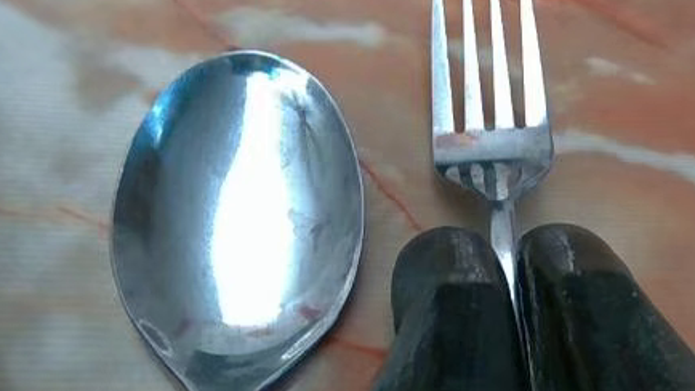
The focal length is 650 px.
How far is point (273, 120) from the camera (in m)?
0.130
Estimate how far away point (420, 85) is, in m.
0.141
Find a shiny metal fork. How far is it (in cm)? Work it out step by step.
Pixel: (502, 161)
Edges: (432, 139), (551, 136)
Size in pixels = √((551 − 432)² + (139 − 136)²) = 119 px
True size ≈ 2.6 cm
Distance = focal length × true size / size in pixels = 650 × 2.6 / 119 = 14.2 cm
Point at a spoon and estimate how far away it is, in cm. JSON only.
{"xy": [239, 212], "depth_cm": 11.7}
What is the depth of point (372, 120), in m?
0.130
